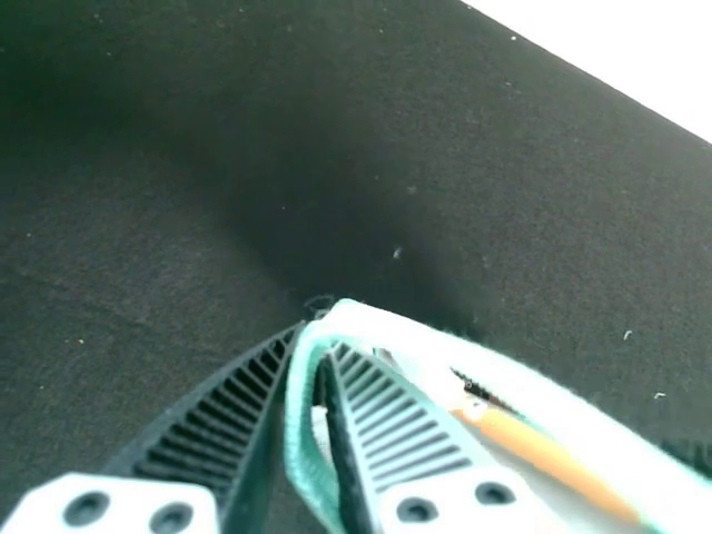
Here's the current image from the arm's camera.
The surface at <38, 213> lies at roughly 211 millimetres from the camera.
The surface at <442, 108> and the surface at <653, 272> are 135 millimetres apart.
The camera is separated from the surface at <442, 108> by 233 millimetres.
The surface at <653, 272> and the surface at <32, 381> differ in depth, and the closer of them is the surface at <32, 381>.
As far as I can tell, the surface at <367, 264> is 234 millimetres from the camera.
The depth of the surface at <654, 91> is 247 millimetres.
The surface at <702, 164> is at a depth of 255 millimetres.
